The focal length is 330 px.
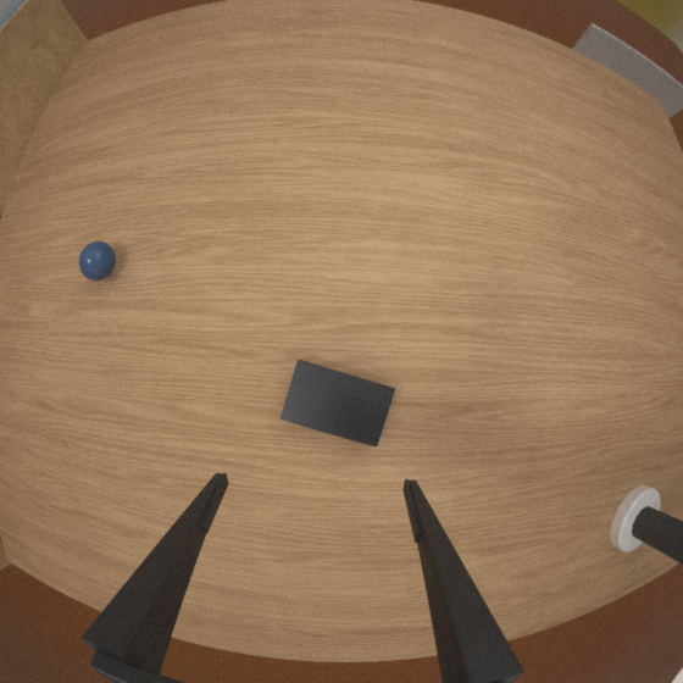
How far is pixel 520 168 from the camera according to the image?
0.297m

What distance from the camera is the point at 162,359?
0.274 meters

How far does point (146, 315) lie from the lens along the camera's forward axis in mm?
276

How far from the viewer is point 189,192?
285 millimetres

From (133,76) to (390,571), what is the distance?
686 millimetres

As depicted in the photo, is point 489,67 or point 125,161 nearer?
point 125,161

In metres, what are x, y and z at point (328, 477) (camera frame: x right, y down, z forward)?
(-0.011, 0.118, 0.272)

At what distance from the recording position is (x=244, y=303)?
0.917ft

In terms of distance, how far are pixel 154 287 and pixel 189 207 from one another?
3.32 inches

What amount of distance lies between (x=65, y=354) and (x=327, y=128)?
14.40 inches

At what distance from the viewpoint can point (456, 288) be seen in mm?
285

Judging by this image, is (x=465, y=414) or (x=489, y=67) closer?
(x=465, y=414)

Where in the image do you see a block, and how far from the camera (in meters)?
(337, 403), 0.252 meters

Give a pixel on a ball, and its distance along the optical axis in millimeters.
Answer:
[96,260], 244 millimeters

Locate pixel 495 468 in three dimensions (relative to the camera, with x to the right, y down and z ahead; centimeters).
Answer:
(14.6, 12.0, 27.6)

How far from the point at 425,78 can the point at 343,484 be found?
450 millimetres

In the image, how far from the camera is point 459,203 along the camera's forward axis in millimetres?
291

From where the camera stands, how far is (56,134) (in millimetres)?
288
